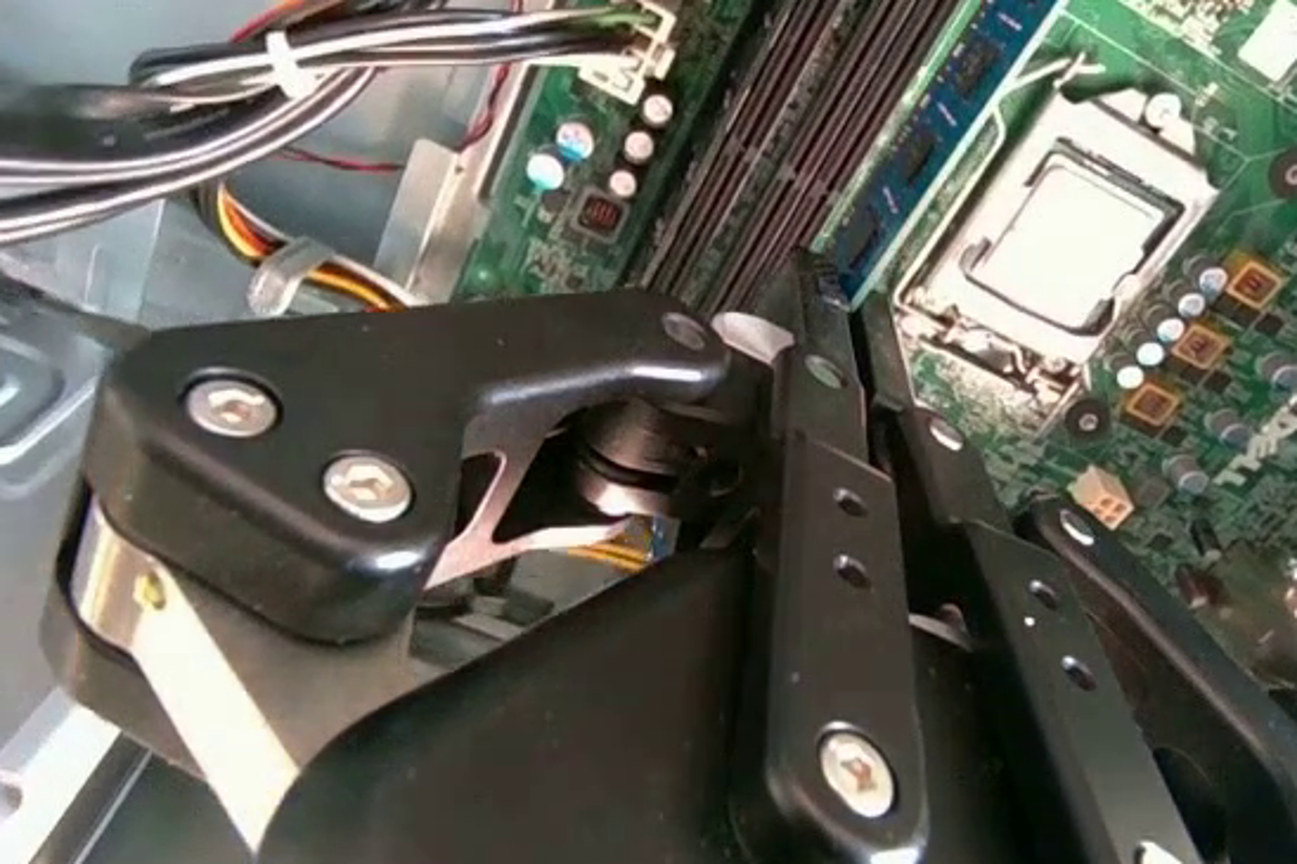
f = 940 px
* **grip width for the square processor socket at <1080, 216> (cm):** 5.6
